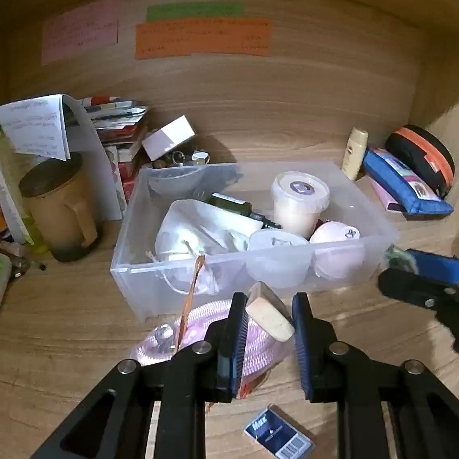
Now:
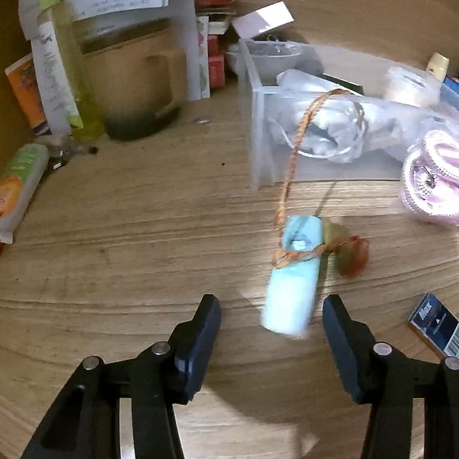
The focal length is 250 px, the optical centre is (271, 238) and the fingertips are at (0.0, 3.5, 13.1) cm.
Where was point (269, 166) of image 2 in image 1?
[148, 306]
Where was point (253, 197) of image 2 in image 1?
[141, 327]
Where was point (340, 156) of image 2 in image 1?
[203, 293]
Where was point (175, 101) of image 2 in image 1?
[90, 238]
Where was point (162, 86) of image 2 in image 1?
[78, 229]
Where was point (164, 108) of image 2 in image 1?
[86, 240]
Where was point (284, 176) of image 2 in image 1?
[163, 311]
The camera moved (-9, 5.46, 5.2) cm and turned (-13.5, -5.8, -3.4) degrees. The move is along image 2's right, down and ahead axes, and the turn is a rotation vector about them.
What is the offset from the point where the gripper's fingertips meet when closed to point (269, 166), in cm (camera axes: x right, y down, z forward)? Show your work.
In image 1: (148, 306)
Lens distortion: too large to triangulate
Estimated depth ≈ 16.2 cm
Right of the camera = (x - centre x) · depth / focal length = (269 - 271) · 16.2 / 250 = -0.1 cm
Down from the camera = (y - centre y) · depth / focal length = (166 - 238) · 16.2 / 250 = -4.7 cm
Offset = (right, down, depth) - fingertips = (-0.1, -4.7, 16.2) - (0.0, 3.5, 13.1) = (-0.1, -8.2, 3.1) cm
Is that point where the fingertips would close? no
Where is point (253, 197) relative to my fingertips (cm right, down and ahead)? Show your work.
In image 1: (141, 327)
Lens distortion: too large to triangulate
Estimated depth ≈ 17.3 cm
Right of the camera = (x - centre x) · depth / focal length = (253 - 271) · 17.3 / 250 = -1.2 cm
Down from the camera = (y - centre y) · depth / focal length = (197 - 238) · 17.3 / 250 = -2.8 cm
Offset = (right, down, depth) - fingertips = (-1.2, -2.8, 17.3) - (0.0, 3.5, 13.1) = (-1.2, -6.3, 4.2) cm
Is that point where the fingertips would close? no
